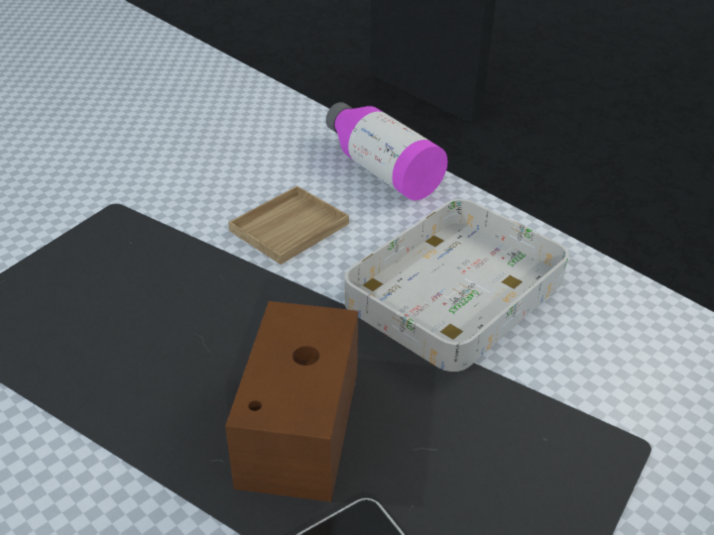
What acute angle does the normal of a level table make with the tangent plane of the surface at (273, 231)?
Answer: 90°
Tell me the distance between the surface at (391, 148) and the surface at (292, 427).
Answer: 35 centimetres
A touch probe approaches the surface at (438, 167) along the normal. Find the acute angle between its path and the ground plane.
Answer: 0°
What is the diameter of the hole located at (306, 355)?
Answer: 2 centimetres
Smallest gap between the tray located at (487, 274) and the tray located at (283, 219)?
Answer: 7 centimetres
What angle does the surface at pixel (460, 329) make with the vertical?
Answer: 90°
